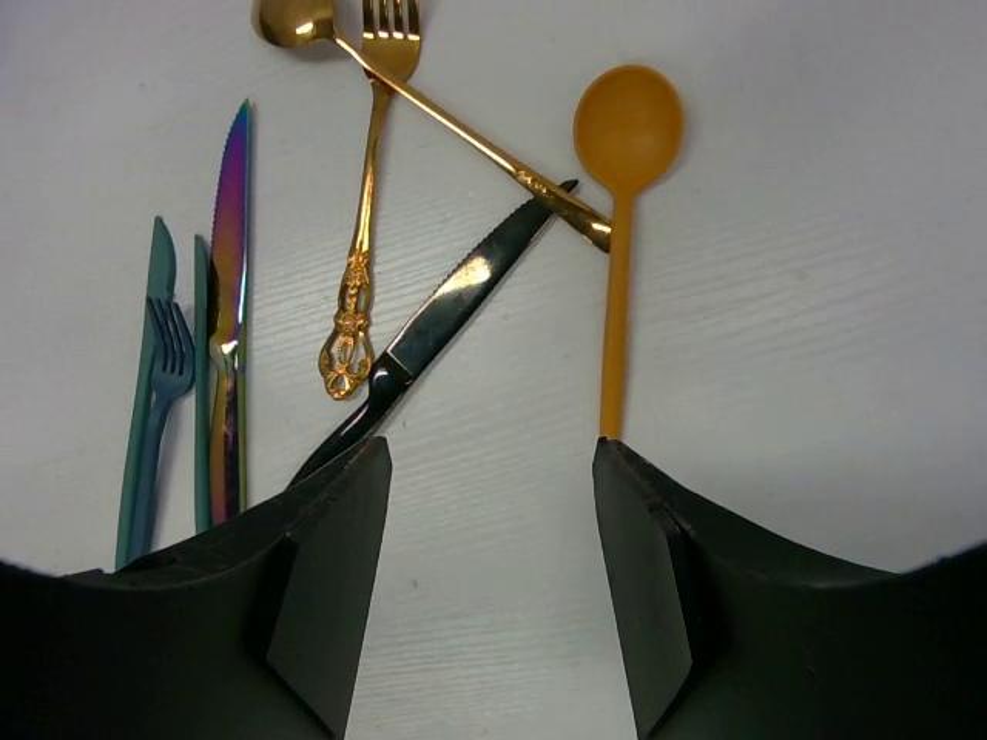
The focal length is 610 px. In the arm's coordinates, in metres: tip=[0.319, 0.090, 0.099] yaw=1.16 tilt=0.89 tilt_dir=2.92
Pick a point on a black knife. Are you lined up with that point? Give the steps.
Black knife: pixel (437, 322)
Spot straight below the gripper: (548, 421)
Offset right in the picture ≈ -0.046 m
Offset up in the picture ≈ 0.040 m
Picture right, in the arm's axes = (cos(yaw), sin(yaw)) = (cos(1.16), sin(1.16)) = (0.399, 0.917)
Picture up, in the arm's axes = (-sin(yaw), cos(yaw)) = (-0.917, 0.399)
Move = offset right × picture right + offset up × picture up = -0.046 × (0.399, 0.917) + 0.040 × (-0.917, 0.399) = (-0.055, -0.026) m
Goal = tip + move = (0.319, 0.090) + (-0.055, -0.026) = (0.264, 0.064) m
Distance to move = √((-0.055)² + (-0.026)²) = 0.061 m
Lined up (within 0.02 m)? 0.061 ≥ 0.02, so no
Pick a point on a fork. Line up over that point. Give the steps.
Fork: pixel (392, 45)
Spot straight below the gripper: (548, 421)
Offset right in the picture ≈ -0.065 m
Offset up in the picture ≈ 0.160 m
Picture right, in the arm's axes = (cos(yaw), sin(yaw)) = (cos(1.16), sin(1.16)) = (0.399, 0.917)
Picture up, in the arm's axes = (-sin(yaw), cos(yaw)) = (-0.917, 0.399)
Move = offset right × picture right + offset up × picture up = -0.065 × (0.399, 0.917) + 0.160 × (-0.917, 0.399) = (-0.173, 0.004) m
Goal = tip + move = (0.319, 0.090) + (-0.173, 0.004) = (0.146, 0.094) m
Distance to move = √((-0.173)² + 0.004²) = 0.173 m
Lined up already (within 0.02 m)? 0.173 ≥ 0.02, so no
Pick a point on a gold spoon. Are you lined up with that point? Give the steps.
Gold spoon: pixel (289, 23)
Spot straight below the gripper: (548, 421)
Offset right in the picture ≈ -0.114 m
Offset up in the picture ≈ 0.176 m
Picture right, in the arm's axes = (cos(yaw), sin(yaw)) = (cos(1.16), sin(1.16)) = (0.399, 0.917)
Picture up, in the arm's axes = (-sin(yaw), cos(yaw)) = (-0.917, 0.399)
Move = offset right × picture right + offset up × picture up = -0.114 × (0.399, 0.917) + 0.176 × (-0.917, 0.399) = (-0.207, -0.034) m
Goal = tip + move = (0.319, 0.090) + (-0.207, -0.034) = (0.112, 0.056) m
Distance to move = √((-0.207)² + (-0.034)²) = 0.210 m
Lined up (within 0.02 m)? 0.210 ≥ 0.02, so no
